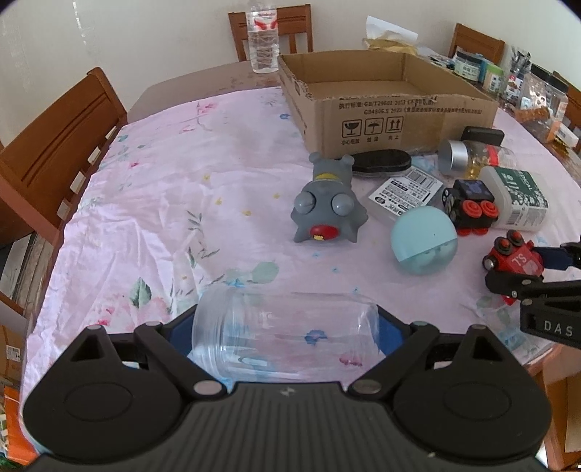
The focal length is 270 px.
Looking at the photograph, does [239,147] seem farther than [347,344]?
Yes

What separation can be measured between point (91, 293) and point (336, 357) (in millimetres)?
215

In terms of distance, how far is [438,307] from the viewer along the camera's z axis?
170 mm

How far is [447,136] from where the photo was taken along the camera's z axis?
0.26 metres

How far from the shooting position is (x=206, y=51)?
1.03 metres

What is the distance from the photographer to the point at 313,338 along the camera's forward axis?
125 millimetres

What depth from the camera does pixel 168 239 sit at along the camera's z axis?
22.2 centimetres

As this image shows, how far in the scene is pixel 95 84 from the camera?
0.41 metres

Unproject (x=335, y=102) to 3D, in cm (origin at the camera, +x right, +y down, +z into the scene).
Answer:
(4.3, -12.6, 21.6)

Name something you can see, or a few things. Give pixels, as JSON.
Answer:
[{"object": "clear jar", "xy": [287, 336]}]

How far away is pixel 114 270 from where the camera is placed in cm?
21.0

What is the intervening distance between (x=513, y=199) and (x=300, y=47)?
1291mm

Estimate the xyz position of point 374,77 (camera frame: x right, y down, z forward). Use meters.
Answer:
(0.162, -0.311, 0.417)

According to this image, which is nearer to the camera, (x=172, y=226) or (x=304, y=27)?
(x=172, y=226)

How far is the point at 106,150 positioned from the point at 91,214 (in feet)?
0.59

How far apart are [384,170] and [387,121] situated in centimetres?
5.4

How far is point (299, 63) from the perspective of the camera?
1.255 ft
